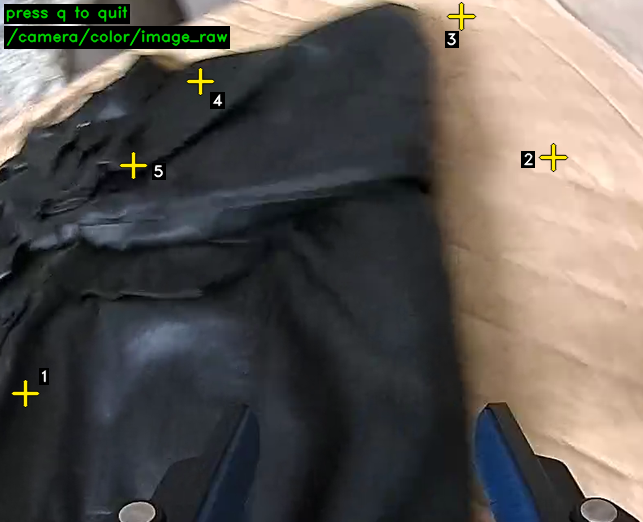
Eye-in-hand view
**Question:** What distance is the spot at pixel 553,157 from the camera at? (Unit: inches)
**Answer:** 9.2

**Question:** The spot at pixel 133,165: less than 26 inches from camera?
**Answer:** yes

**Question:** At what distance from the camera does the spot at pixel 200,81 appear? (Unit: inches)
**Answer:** 16.7

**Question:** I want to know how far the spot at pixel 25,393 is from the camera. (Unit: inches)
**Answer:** 9.8

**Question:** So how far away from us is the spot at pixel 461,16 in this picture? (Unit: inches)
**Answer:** 13.9

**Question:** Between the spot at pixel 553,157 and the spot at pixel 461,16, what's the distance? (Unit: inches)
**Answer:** 7.2

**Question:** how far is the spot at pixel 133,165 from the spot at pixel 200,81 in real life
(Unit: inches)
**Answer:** 4.3

